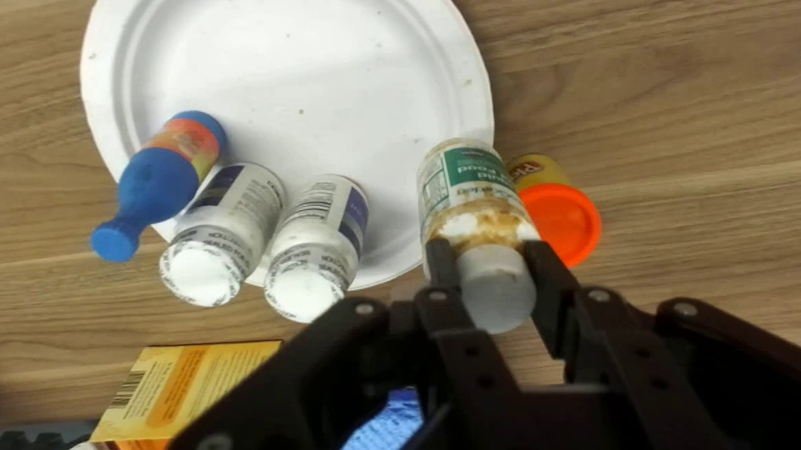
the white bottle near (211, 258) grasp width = 4.3 cm
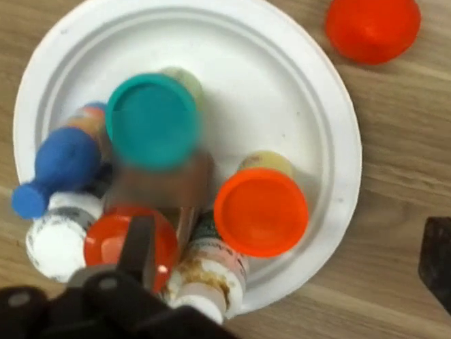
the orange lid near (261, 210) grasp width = 5.0 cm
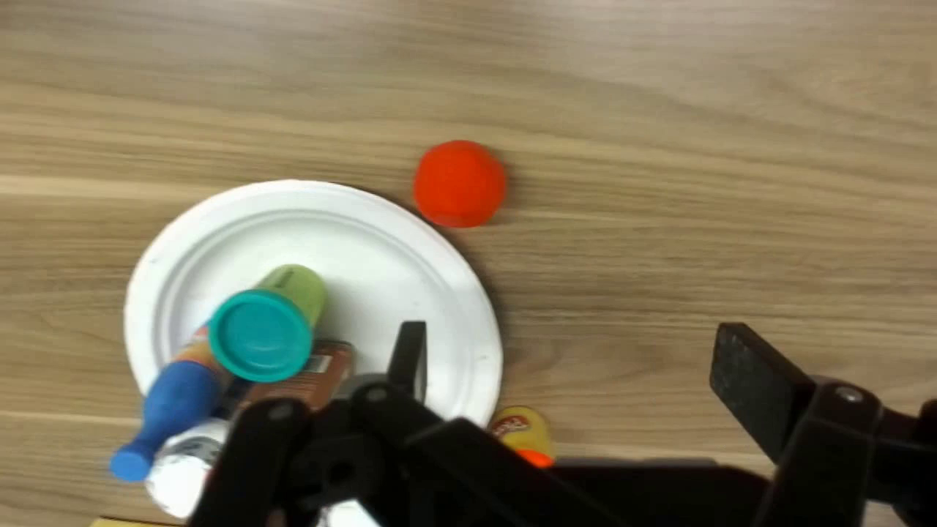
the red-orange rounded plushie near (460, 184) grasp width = 4.4 cm
